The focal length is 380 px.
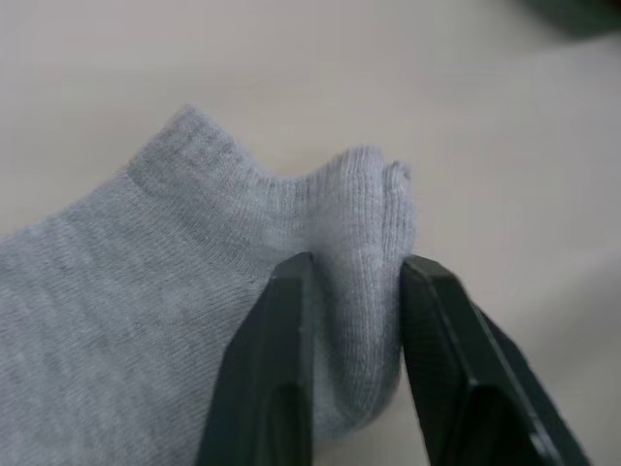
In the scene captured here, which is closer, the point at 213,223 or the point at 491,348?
the point at 491,348

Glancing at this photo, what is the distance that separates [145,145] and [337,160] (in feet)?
0.17

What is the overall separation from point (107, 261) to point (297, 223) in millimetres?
49

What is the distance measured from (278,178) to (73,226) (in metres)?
0.05

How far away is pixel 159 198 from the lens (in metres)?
0.10

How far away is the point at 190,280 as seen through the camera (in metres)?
0.10

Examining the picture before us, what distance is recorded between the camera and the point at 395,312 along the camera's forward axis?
0.08 m

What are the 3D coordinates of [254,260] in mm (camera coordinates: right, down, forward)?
(-14, 7, 99)

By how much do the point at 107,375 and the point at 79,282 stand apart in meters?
0.02

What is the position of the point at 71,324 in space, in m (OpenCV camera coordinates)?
(-0.055, 0.022, 0.088)

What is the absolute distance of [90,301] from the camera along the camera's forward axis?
0.09 meters

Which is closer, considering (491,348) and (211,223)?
(491,348)

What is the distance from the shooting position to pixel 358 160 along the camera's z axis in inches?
3.80

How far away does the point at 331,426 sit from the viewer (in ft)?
0.27

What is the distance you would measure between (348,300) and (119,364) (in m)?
0.05

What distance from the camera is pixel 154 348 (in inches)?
3.47

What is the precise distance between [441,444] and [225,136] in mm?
87

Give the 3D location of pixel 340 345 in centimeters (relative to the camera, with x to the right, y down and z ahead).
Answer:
(0.7, 2.4, 8.2)

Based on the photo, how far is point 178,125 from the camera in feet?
0.34

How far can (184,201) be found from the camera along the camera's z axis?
10.2 centimetres
